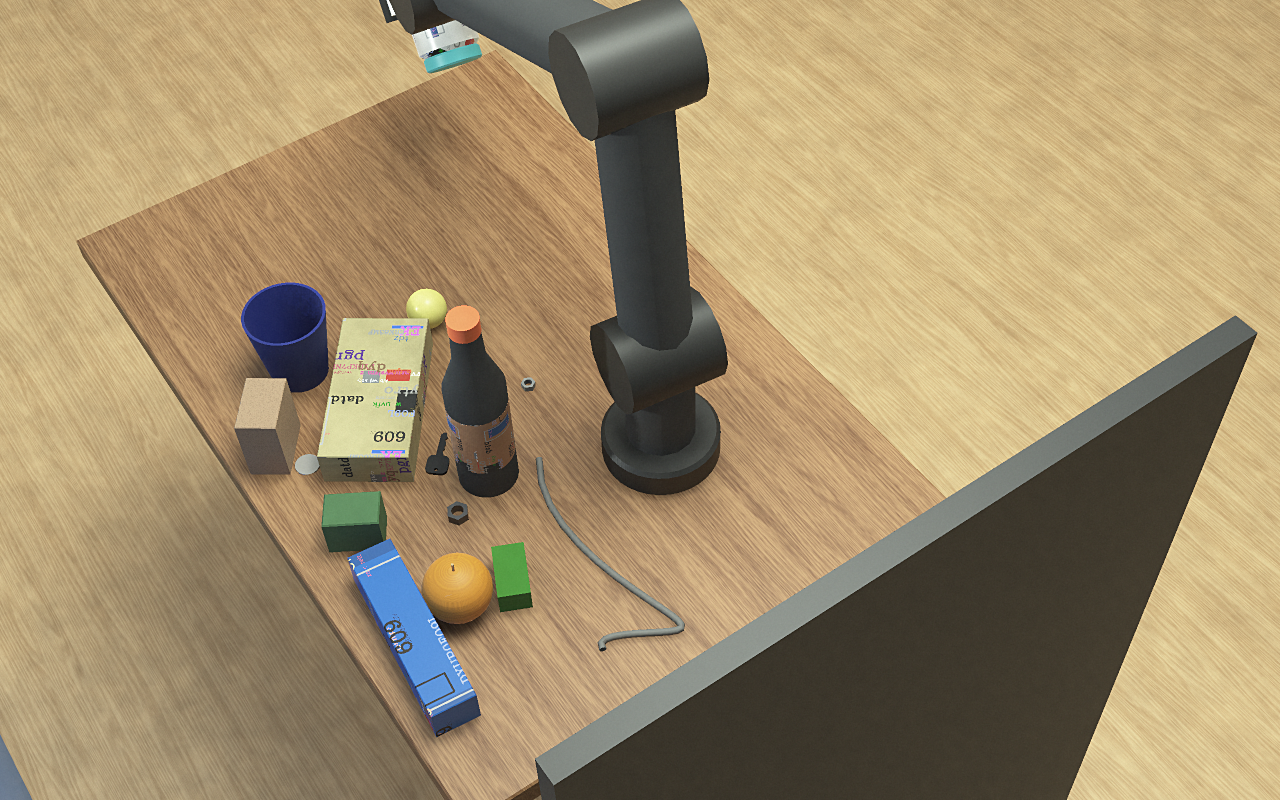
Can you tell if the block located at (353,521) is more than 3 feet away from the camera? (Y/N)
Y

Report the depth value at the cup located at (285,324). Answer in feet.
The distance from the camera to the cup located at (285,324) comes out to 5.6 feet.

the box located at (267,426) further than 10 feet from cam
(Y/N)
N

